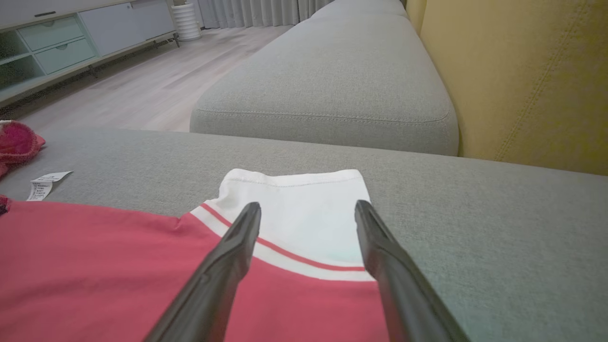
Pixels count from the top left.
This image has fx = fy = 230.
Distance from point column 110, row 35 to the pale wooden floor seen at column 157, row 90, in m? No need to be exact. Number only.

0.9

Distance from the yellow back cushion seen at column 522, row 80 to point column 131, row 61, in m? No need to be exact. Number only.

3.0

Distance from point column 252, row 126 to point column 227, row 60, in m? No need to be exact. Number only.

1.9

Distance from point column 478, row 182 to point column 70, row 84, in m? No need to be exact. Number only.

2.9

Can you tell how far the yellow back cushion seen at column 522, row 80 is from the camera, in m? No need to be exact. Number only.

0.3

